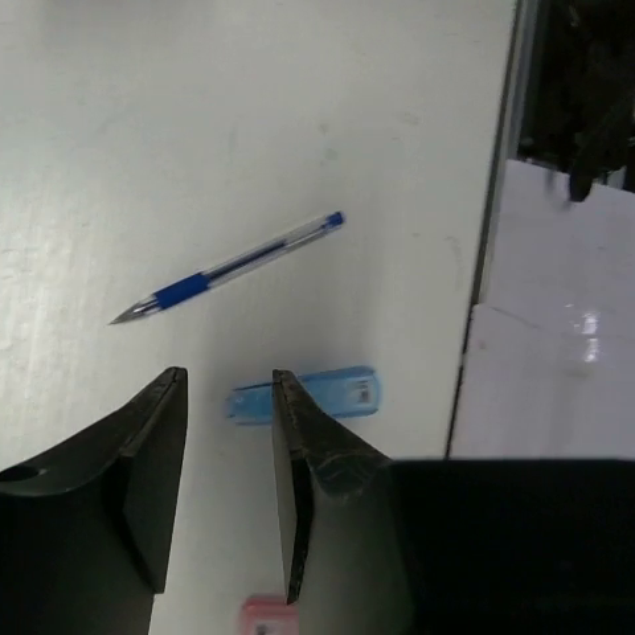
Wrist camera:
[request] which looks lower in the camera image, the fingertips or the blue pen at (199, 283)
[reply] In the camera image, the fingertips appear lower than the blue pen at (199, 283).
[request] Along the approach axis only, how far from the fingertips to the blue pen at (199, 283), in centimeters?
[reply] 11.2cm more.
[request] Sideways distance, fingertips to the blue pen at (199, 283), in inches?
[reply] Something like 0.8in left.
